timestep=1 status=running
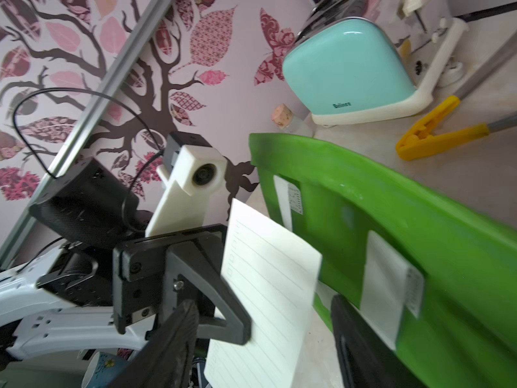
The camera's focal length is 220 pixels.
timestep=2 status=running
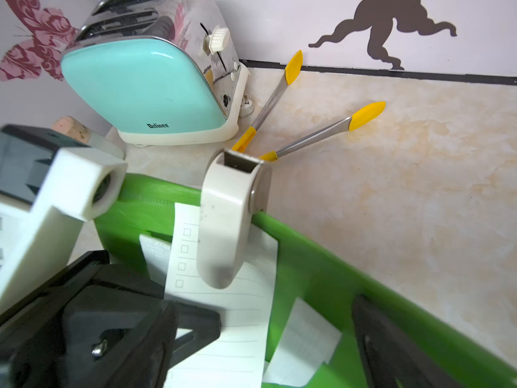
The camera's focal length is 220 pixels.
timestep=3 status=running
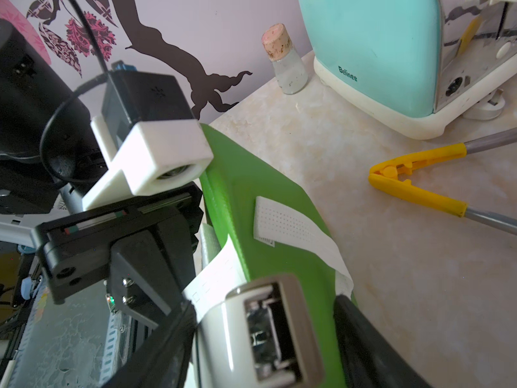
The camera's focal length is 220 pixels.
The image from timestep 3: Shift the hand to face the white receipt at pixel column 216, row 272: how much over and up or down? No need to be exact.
That's 2 cm left and 2 cm up.
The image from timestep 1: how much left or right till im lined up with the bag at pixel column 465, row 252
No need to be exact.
For the bag at pixel column 465, row 252: 7 cm right.
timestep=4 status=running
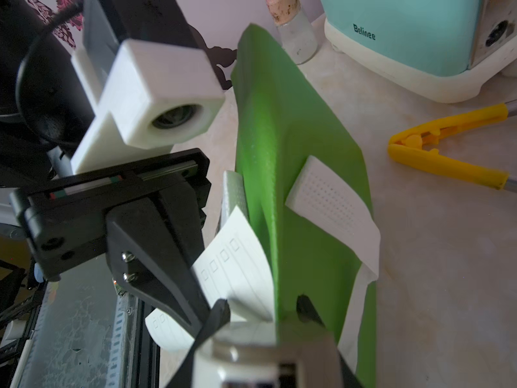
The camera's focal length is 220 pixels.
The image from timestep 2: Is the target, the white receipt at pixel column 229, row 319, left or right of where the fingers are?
My answer: left.
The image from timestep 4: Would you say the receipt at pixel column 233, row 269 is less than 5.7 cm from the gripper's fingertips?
Yes
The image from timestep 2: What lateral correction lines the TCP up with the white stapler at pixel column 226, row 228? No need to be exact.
For the white stapler at pixel column 226, row 228: 2 cm left.
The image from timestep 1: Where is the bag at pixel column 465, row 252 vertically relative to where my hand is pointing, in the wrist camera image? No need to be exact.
Around 4 cm up, I think.
